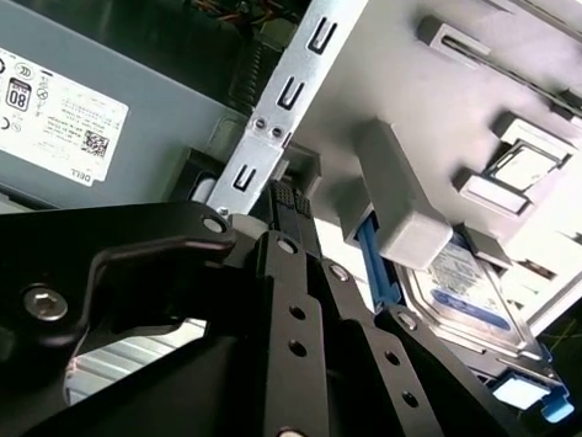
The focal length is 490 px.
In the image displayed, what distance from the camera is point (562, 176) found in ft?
1.263

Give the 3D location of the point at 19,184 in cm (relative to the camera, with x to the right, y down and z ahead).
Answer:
(-12.1, -1.5, 20.8)

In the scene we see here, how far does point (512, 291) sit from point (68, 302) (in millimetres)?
446

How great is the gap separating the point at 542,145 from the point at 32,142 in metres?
0.330

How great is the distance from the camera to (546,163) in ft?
1.196

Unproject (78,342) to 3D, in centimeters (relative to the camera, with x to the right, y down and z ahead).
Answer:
(-3.1, 1.8, 6.9)

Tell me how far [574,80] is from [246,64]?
0.232m

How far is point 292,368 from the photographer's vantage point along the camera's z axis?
0.257ft

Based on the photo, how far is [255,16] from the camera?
12.08 inches

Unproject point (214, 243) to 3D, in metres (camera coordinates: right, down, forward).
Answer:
(-0.017, 0.006, 0.109)

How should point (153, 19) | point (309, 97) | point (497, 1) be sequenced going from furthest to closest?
point (497, 1) > point (153, 19) > point (309, 97)

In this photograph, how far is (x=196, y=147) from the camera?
0.202 metres

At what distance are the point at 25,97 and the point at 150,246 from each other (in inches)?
5.32

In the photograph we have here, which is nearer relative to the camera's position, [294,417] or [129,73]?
[294,417]

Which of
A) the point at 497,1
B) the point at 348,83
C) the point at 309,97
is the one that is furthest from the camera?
the point at 348,83

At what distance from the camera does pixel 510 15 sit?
0.326m

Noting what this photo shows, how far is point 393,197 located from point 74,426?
0.229m

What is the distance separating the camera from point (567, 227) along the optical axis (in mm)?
416

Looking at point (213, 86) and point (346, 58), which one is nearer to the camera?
point (213, 86)

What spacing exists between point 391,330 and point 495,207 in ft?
0.980

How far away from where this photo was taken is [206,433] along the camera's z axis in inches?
2.67

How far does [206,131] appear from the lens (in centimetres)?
19.9

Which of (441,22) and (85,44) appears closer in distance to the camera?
(85,44)
